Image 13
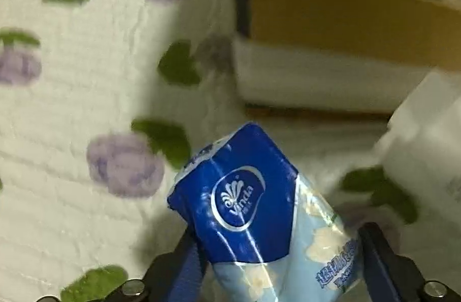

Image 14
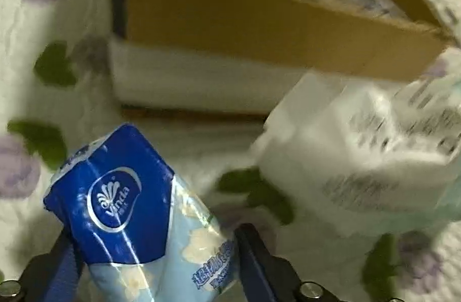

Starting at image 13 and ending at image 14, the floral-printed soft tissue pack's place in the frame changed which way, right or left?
Left
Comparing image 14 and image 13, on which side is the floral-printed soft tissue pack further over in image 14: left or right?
Left
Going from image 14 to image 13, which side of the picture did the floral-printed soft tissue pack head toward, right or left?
Right
